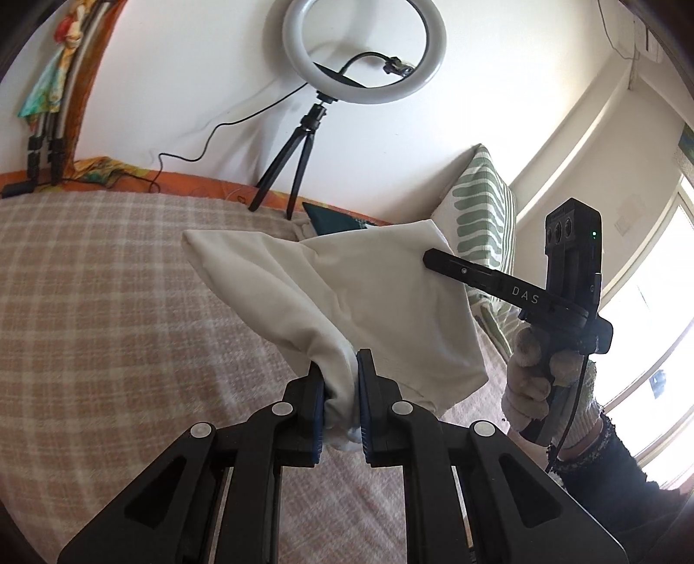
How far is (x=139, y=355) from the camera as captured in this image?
0.17m

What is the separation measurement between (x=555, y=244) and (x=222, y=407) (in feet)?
1.05

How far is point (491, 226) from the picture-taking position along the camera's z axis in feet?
2.37

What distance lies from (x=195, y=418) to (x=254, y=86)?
0.45m

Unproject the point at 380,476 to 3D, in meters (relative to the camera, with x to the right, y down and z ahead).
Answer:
(0.038, 0.188, 0.216)

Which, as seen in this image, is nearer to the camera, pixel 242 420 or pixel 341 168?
pixel 242 420

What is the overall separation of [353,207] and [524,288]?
58.7 cm

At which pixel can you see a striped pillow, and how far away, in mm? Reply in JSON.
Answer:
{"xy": [482, 208], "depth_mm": 718}

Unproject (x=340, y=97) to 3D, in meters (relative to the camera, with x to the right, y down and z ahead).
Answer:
(-0.003, -0.294, 0.335)

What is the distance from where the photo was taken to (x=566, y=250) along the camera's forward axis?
15.9cm

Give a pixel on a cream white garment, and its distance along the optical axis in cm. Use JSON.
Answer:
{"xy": [338, 286], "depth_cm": 20.5}

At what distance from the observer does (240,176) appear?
0.45 metres

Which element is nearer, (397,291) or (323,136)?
(397,291)

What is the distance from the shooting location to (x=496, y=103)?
0.56 m

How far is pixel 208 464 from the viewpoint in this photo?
5.5 cm

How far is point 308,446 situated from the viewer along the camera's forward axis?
0.223 ft

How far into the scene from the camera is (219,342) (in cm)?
22.6

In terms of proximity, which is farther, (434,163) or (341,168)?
(434,163)

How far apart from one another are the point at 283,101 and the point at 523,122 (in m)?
0.90

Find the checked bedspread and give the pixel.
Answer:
[108,303]
